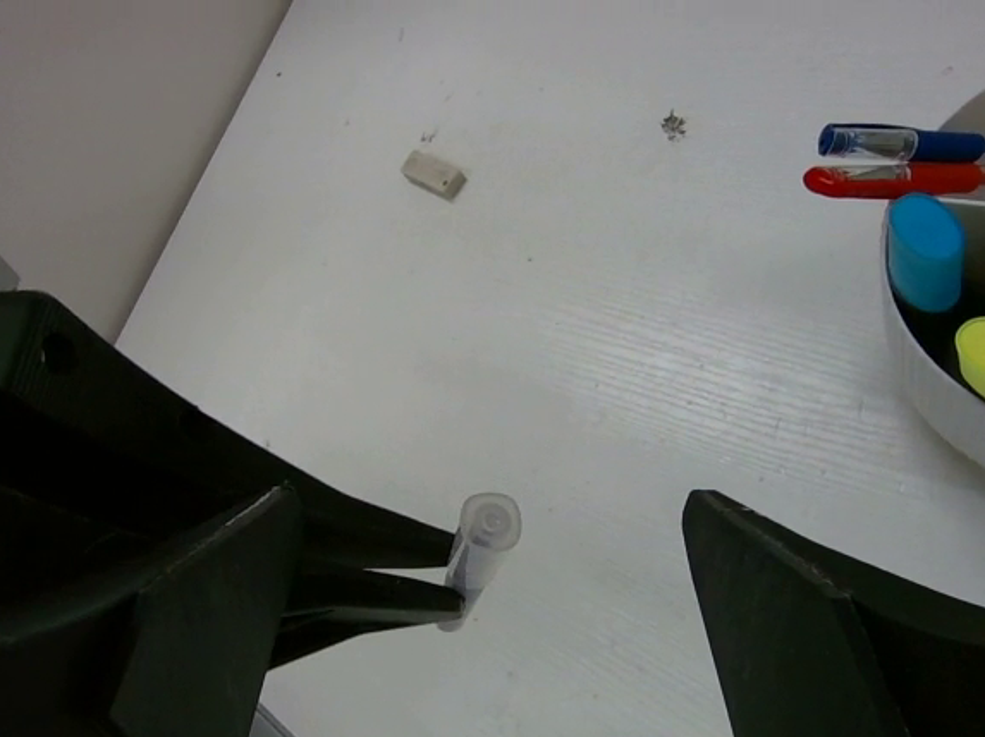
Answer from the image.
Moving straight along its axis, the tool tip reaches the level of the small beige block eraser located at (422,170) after 379mm.
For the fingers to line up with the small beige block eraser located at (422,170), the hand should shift 51mm to the left.
